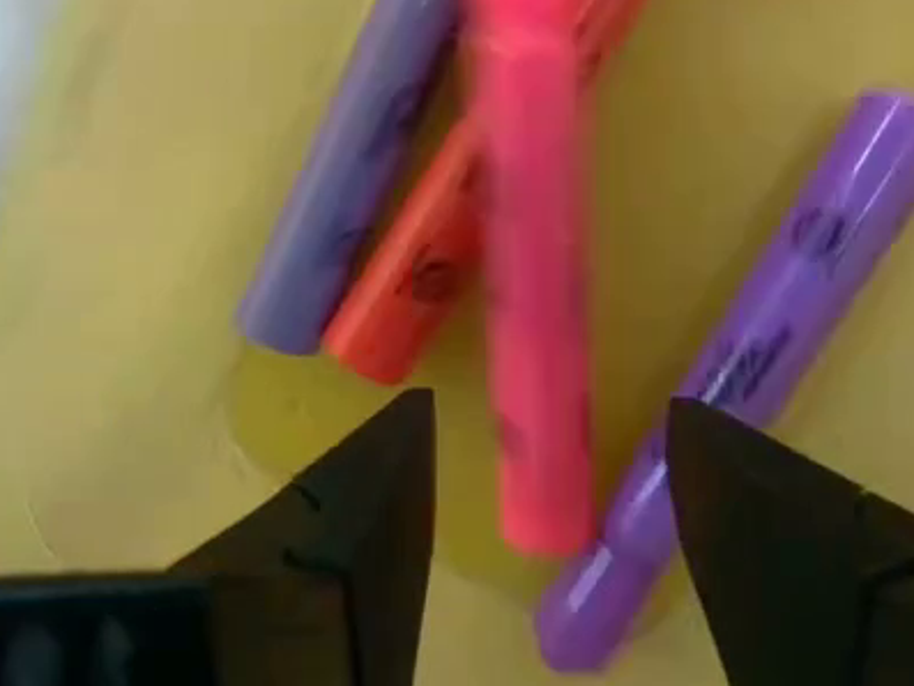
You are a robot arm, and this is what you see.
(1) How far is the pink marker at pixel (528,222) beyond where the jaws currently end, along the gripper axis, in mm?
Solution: 10 millimetres
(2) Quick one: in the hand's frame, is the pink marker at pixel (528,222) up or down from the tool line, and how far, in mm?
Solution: up by 28 millimetres
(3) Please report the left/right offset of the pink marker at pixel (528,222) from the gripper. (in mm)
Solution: left by 5 millimetres
